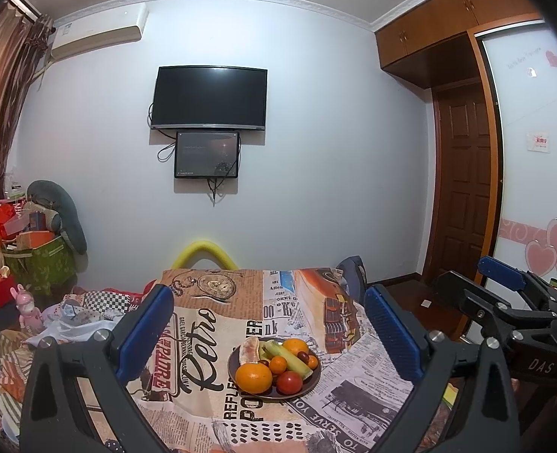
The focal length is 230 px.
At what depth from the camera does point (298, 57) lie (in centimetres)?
137.2

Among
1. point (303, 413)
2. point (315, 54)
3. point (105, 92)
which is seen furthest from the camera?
point (315, 54)

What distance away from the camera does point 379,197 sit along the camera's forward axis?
179.9 centimetres

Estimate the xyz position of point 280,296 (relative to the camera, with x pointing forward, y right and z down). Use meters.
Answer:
(0.723, 0.008, 0.225)

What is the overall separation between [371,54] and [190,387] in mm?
2397

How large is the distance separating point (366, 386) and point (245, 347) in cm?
27.3

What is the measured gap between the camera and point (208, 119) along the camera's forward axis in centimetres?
124.4

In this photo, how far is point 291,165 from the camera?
1528mm

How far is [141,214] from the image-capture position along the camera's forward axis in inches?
51.16

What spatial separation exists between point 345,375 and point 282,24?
204.8 cm

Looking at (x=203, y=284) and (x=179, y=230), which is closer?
(x=203, y=284)

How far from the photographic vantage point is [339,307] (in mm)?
683

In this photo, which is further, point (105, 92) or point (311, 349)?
point (105, 92)

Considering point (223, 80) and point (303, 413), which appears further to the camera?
point (223, 80)

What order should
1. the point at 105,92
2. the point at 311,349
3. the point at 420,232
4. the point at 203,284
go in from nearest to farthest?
the point at 311,349, the point at 203,284, the point at 105,92, the point at 420,232

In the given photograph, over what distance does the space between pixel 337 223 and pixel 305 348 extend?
135.8cm

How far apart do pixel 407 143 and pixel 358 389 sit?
6.793ft

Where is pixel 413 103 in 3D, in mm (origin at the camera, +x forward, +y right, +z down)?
(1747, 1327, -1177)

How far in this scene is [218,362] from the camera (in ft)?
1.410

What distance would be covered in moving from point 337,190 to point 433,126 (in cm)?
133.2

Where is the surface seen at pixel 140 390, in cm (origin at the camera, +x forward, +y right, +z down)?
(30.0, -25.6, 31.5)

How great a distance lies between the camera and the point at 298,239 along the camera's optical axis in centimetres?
165.3

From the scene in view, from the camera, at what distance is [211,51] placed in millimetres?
1198
